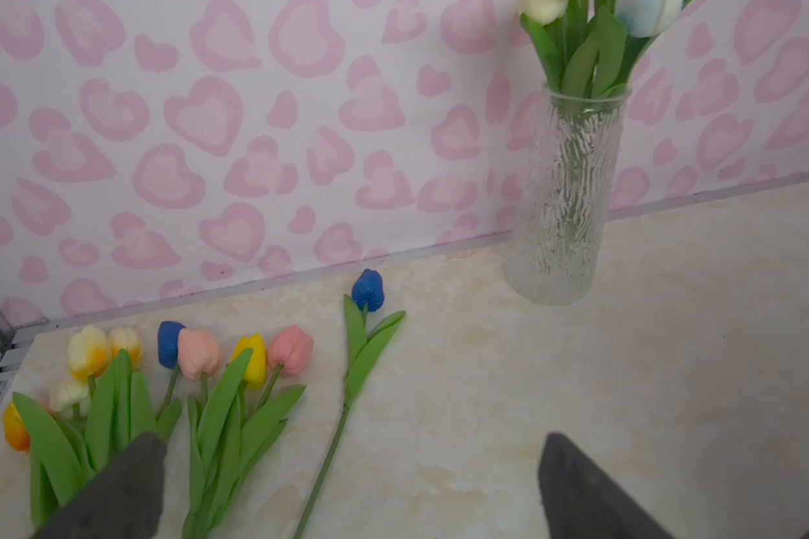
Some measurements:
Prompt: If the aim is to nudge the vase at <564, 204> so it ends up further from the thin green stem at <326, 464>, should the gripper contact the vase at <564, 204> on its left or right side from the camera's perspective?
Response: left

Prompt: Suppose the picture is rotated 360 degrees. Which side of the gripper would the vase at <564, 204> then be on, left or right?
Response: right

